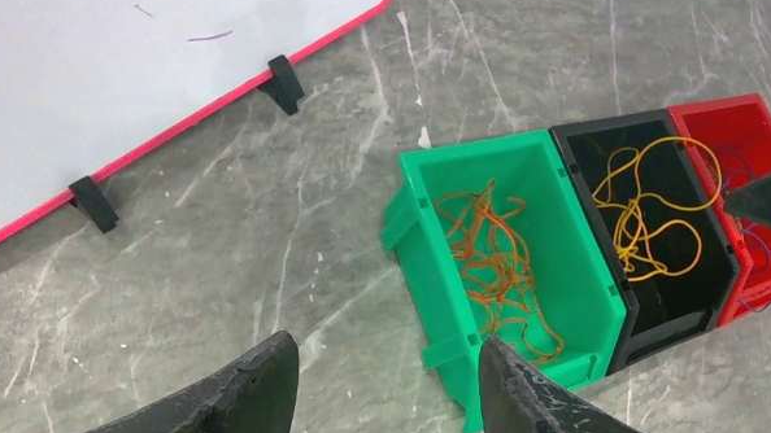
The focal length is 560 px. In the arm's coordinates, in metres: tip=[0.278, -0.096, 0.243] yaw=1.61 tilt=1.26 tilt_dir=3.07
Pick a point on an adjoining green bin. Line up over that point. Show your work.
Adjoining green bin: pixel (515, 160)
Spot straight below the gripper: (279, 420)
Error right in the image ≈ 0.140 m
Error up in the image ≈ 0.179 m
Image right, in the arm's axes = (cos(yaw), sin(yaw)) = (cos(1.61), sin(1.61)) = (-0.039, 0.999)
Image up, in the arm's axes = (-sin(yaw), cos(yaw)) = (-0.999, -0.039)
Move = error right * image right + error up * image up = 0.140 * (-0.039, 0.999) + 0.179 * (-0.999, -0.039) = (-0.184, 0.133) m
New position = tip + move = (0.278, -0.096) + (-0.184, 0.133) = (0.094, 0.037) m
Length of the move = sqrt((-0.184)^2 + 0.133^2) = 0.227 m
Lined up already (within 0.02 m)? 0.227 >= 0.02, so no
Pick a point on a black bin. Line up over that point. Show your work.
Black bin: pixel (673, 304)
Spot straight below the gripper: (279, 420)
Error right in the image ≈ 0.313 m
Error up in the image ≈ 0.106 m
Image right, in the arm's axes = (cos(yaw), sin(yaw)) = (cos(1.61), sin(1.61)) = (-0.039, 0.999)
Image up, in the arm's axes = (-sin(yaw), cos(yaw)) = (-0.999, -0.039)
Move = error right * image right + error up * image up = 0.313 * (-0.039, 0.999) + 0.106 * (-0.999, -0.039) = (-0.118, 0.309) m
New position = tip + move = (0.278, -0.096) + (-0.118, 0.309) = (0.160, 0.213) m
Length of the move = sqrt((-0.118)^2 + 0.309^2) = 0.331 m
Lined up already (within 0.02 m)? 0.331 >= 0.02, so no
